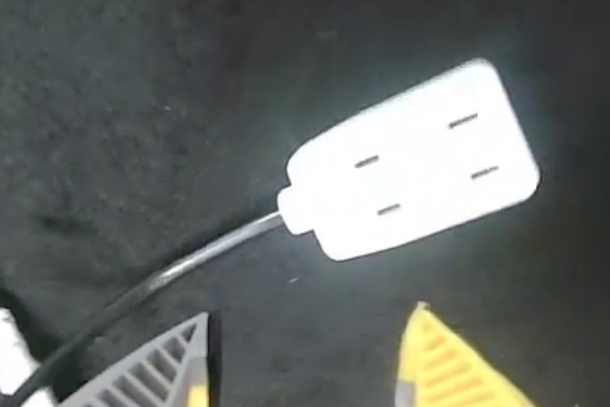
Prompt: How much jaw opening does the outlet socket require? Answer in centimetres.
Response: I'd estimate 3.1 centimetres.

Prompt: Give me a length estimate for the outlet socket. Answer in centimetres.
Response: About 5.6 centimetres, I think.

